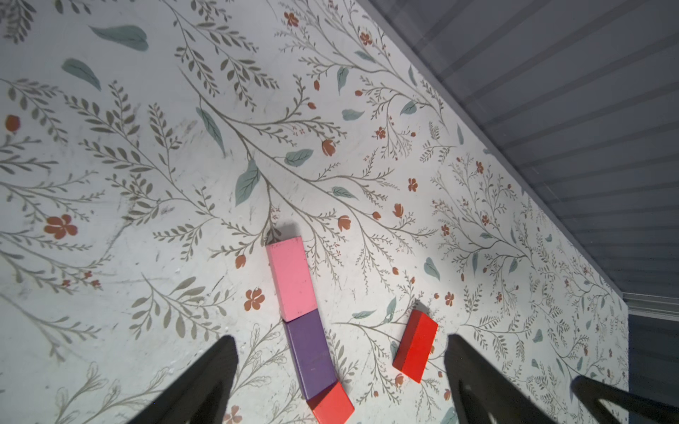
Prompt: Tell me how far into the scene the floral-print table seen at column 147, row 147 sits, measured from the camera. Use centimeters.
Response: 17.2 centimeters

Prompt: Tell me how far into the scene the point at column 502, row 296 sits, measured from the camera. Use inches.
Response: 13.8 inches

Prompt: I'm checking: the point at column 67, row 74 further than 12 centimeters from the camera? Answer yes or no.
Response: yes

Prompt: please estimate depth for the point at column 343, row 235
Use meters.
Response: 0.239 meters

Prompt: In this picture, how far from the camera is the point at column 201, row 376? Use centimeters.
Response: 7.2 centimeters

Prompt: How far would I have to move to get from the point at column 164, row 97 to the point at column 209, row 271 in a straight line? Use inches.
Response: 5.1 inches

